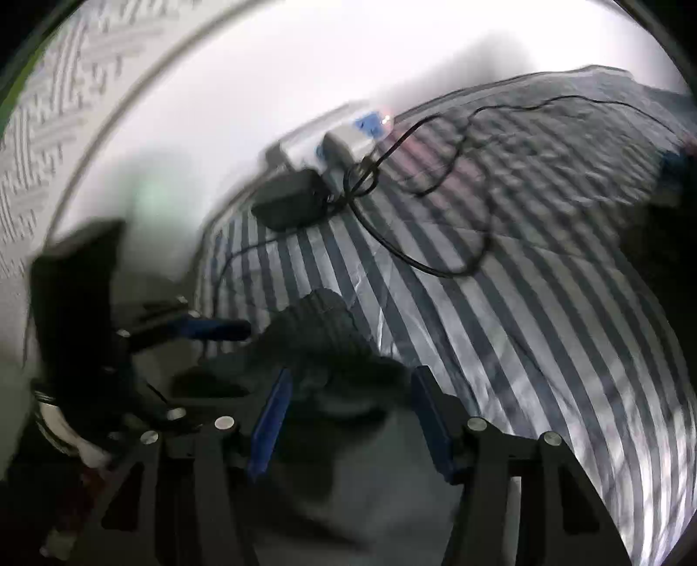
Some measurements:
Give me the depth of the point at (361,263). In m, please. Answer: 0.198
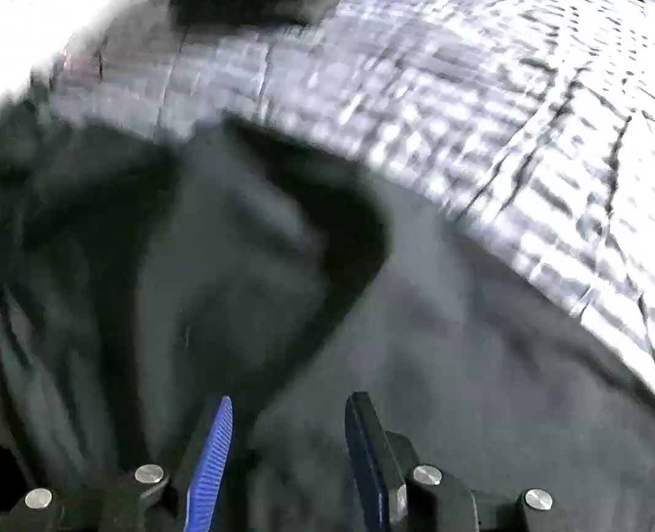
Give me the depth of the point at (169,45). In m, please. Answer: 0.369
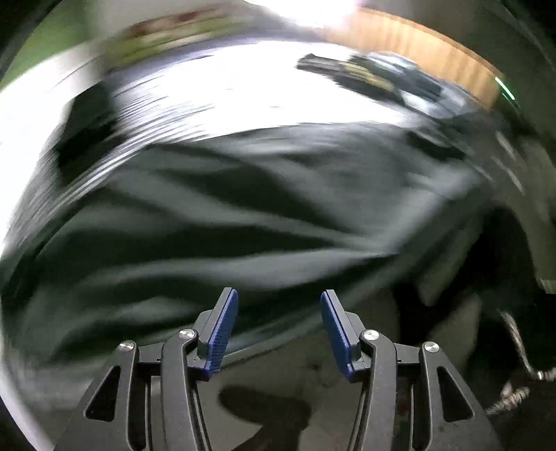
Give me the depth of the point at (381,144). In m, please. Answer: 0.296
